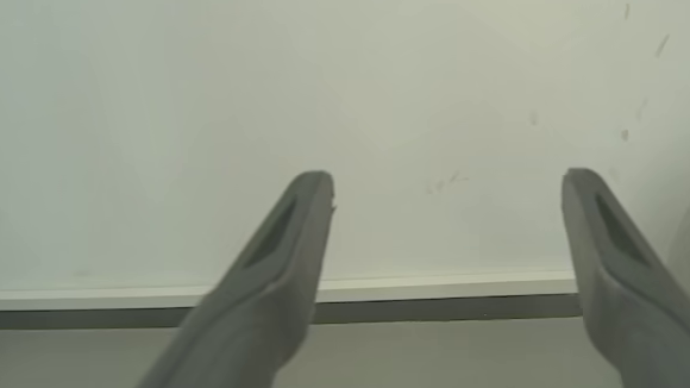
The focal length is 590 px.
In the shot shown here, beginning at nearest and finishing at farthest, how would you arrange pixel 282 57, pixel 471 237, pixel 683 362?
pixel 683 362 → pixel 282 57 → pixel 471 237

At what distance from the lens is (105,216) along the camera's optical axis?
0.76m

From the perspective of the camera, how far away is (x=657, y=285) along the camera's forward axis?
7.3 cm

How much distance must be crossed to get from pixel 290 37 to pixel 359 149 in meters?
0.13

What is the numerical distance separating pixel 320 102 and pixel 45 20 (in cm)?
28.2

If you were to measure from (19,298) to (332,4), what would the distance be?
2.064 feet

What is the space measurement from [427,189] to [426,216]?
0.118 feet

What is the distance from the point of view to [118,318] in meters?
0.87

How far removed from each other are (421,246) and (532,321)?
170 mm

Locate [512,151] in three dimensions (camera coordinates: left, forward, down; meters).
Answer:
(-0.170, 0.574, -0.044)

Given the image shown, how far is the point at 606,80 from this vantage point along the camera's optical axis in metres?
0.51

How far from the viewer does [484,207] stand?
2.036ft

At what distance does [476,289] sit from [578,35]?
12.73 inches

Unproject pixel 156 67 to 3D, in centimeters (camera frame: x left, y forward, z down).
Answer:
(18.7, 62.7, -12.9)

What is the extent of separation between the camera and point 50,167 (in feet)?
2.42

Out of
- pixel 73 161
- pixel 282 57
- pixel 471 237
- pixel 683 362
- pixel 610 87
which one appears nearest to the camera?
pixel 683 362

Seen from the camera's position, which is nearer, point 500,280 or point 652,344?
point 652,344

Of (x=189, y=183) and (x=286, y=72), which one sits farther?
(x=189, y=183)

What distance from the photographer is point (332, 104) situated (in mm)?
598

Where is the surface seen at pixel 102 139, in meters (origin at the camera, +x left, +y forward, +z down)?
(0.263, 0.698, -0.061)

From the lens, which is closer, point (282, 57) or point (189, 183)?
point (282, 57)

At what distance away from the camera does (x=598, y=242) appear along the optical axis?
0.274 feet

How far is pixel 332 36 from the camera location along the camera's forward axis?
1.826 feet
